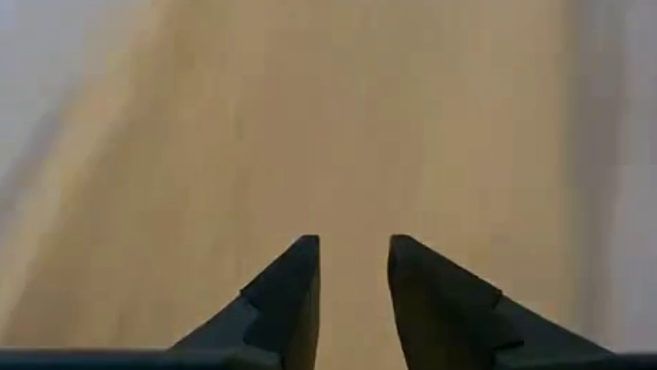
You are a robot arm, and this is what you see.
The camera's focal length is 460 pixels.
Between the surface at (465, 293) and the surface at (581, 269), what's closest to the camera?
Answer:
surface at (465, 293)
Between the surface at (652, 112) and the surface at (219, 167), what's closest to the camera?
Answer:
surface at (219, 167)
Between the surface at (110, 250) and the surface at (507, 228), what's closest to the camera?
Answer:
surface at (110, 250)
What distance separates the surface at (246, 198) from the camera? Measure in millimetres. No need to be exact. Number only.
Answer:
168
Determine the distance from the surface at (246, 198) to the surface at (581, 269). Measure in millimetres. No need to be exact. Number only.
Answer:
133
